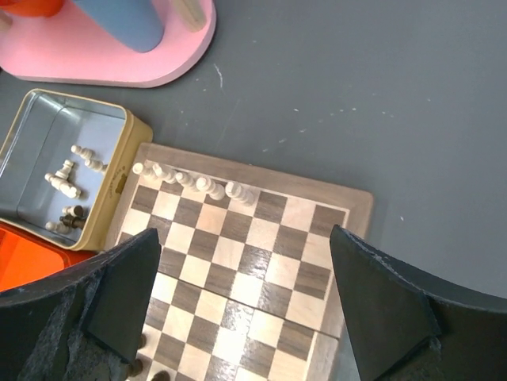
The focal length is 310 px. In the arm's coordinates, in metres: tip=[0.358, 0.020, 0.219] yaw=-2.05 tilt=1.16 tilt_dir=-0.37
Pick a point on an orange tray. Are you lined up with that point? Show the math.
Orange tray: at (28, 258)
Spot straight below the gripper: (291, 260)
Gap right in the image ≈ -0.371 m
Gap up in the image ≈ 0.008 m
Image right, in the arm's axes = (cos(yaw), sin(yaw)) = (cos(-2.05), sin(-2.05)) = (-0.461, -0.887)
Image up, in the arm's axes = (-sin(yaw), cos(yaw)) = (0.887, -0.461)
Move = gap right · image right + gap up · image up = -0.371 · (-0.461, -0.887) + 0.008 · (0.887, -0.461) = (0.178, 0.325) m
Target = tip + move = (0.358, 0.020) + (0.178, 0.325) = (0.536, 0.345) m
Distance to move = √(0.178² + 0.325²) = 0.371 m
Lined up (within 0.02 m)? 0.371 ≥ 0.02, so no
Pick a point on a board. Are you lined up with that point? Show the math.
Board: at (245, 307)
Spot straight below the gripper: (291, 260)
Gap right in the image ≈ -0.048 m
Gap up in the image ≈ -0.047 m
Image right, in the arm's axes = (cos(yaw), sin(yaw)) = (cos(-2.05), sin(-2.05)) = (-0.461, -0.887)
Image up, in the arm's axes = (-sin(yaw), cos(yaw)) = (0.887, -0.461)
Move = gap right · image right + gap up · image up = -0.048 · (-0.461, -0.887) + (-0.047) · (0.887, -0.461) = (-0.020, 0.064) m
Target = tip + move = (0.358, 0.020) + (-0.020, 0.064) = (0.338, 0.084) m
Distance to move = √((-0.020)² + 0.064²) = 0.067 m
Lined up (within 0.02 m)? 0.067 ≥ 0.02, so no
